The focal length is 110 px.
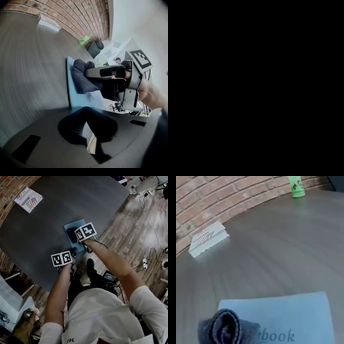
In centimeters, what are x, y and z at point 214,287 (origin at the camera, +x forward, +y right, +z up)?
(21.4, -9.4, -5.4)

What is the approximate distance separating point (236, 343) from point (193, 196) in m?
0.682

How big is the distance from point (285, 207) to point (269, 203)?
0.613ft

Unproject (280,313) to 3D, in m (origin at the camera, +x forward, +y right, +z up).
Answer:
(0.122, 0.027, -0.061)

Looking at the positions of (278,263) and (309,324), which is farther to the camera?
(278,263)

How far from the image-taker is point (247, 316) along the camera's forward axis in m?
0.129

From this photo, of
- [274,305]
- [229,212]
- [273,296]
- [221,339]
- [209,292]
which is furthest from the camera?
[229,212]

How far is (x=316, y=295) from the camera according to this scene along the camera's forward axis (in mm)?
128

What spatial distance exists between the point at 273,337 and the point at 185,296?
231 millimetres

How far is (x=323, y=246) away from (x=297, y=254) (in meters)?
0.054

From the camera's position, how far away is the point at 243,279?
0.206 meters

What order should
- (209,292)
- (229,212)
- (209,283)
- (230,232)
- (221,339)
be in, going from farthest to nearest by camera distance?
(229,212), (230,232), (209,283), (209,292), (221,339)

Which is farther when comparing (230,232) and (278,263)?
(230,232)

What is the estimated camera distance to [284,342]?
9.4 cm

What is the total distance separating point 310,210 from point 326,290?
1.076 ft

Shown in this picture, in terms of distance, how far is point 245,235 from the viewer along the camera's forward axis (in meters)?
0.381

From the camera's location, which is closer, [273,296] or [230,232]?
[273,296]

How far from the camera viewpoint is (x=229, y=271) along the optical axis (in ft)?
0.786

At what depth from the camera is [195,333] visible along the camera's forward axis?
0.129 metres

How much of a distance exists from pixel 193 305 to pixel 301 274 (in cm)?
21.0

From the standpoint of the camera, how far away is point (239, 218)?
59.6 centimetres

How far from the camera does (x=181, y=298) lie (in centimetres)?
21.8

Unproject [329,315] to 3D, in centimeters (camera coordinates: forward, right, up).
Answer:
(10.5, 7.7, -5.3)
